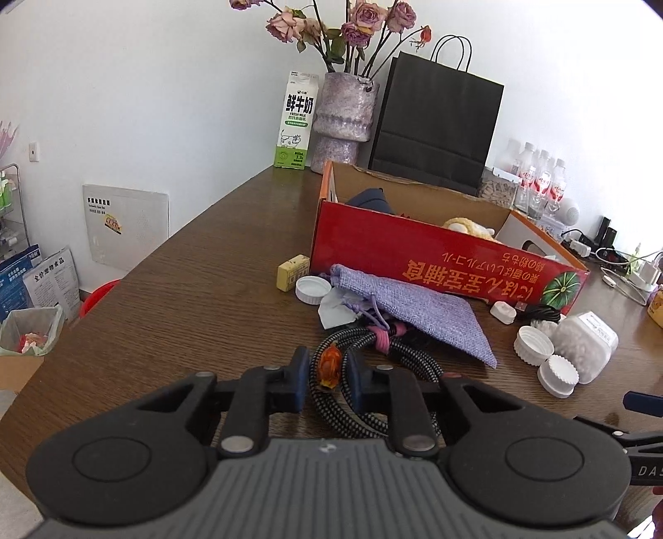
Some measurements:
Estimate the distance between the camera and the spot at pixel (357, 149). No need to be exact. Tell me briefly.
It's 661 millimeters away.
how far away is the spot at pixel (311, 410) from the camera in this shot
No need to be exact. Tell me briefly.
Somewhere near 162 millimeters.
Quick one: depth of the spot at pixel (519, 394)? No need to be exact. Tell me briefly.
193 millimeters from the camera.
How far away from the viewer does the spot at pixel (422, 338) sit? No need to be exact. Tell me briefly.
214 millimeters from the camera.
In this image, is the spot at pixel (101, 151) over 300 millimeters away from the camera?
Yep.
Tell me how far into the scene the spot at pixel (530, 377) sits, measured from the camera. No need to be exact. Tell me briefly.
210 millimeters.
